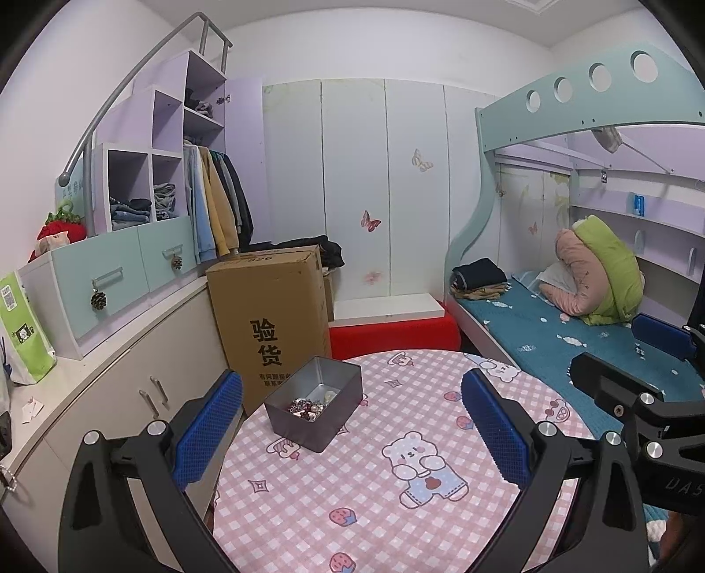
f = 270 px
Q: Please tell me whether the spot at [222, 309] or the spot at [246, 251] is farther from the camera.
A: the spot at [246, 251]
Q: How far away from the viewer does the spot at [365, 440] sit?
A: 36 cm
Q: Please verify whether the lens is less than 63 cm from the spot at [279, 87]. Write 1 for yes and 0 for no.
A: 0
Q: Based on this photo, what's the distance between the spot at [222, 309] and the spot at [347, 180]?
A: 104 cm
Q: Give me the range from the camera to the spot at [446, 90].
A: 133 cm
Q: What is the depth value of the spot at [324, 301]?
A: 128 cm
Q: Taking 300 cm as the threshold, is the spot at [347, 180] beyond it from the camera? Write 1 for yes and 0 for no.
A: 0
